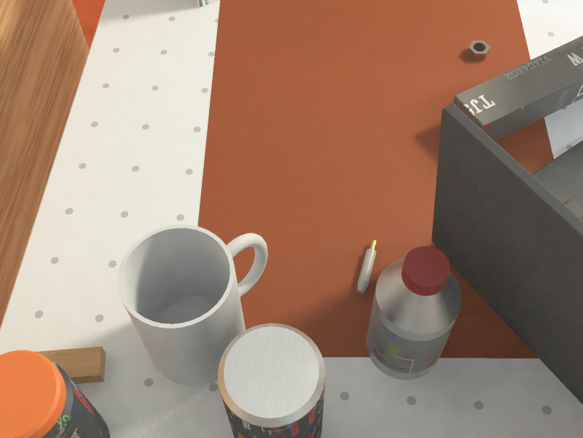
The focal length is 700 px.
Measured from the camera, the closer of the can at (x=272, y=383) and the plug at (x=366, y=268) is the can.
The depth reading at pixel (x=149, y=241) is 0.496 metres.
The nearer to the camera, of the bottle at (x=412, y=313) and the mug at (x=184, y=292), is the bottle.
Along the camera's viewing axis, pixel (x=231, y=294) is 0.474 metres out.
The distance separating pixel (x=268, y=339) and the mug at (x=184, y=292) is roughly 0.158 metres.
